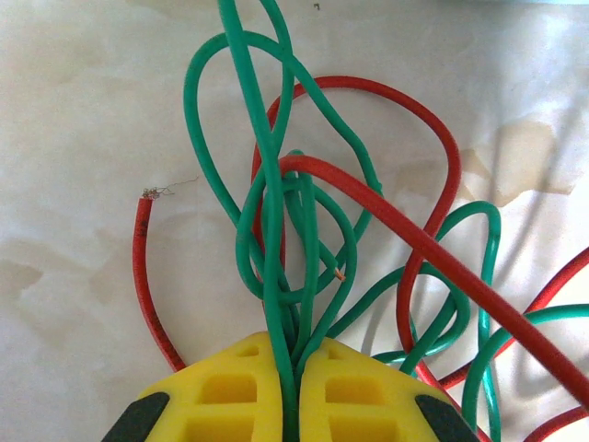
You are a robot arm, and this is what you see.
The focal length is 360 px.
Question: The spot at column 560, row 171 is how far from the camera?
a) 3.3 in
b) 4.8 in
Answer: b

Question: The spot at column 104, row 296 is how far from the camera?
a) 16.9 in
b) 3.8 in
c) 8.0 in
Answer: b

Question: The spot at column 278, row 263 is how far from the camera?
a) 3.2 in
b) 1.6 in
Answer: a

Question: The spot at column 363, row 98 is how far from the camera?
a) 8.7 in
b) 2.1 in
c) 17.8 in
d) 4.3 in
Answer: d

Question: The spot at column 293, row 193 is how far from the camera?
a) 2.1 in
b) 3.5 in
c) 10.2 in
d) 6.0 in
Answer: b

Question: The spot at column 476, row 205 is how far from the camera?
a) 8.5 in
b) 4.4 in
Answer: b

